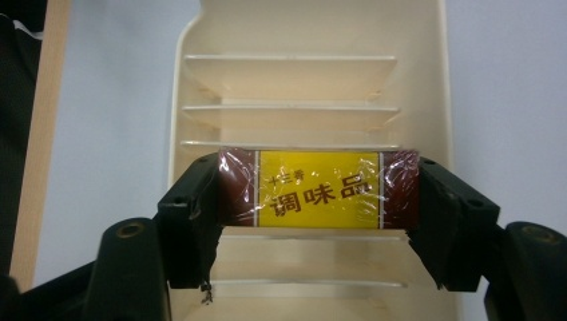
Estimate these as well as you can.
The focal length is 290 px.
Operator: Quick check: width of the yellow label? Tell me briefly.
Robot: Around 1.8 cm, I'd say.
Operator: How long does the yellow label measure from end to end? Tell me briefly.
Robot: Around 3.0 cm long.
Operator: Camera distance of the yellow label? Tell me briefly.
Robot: 7.2 cm.
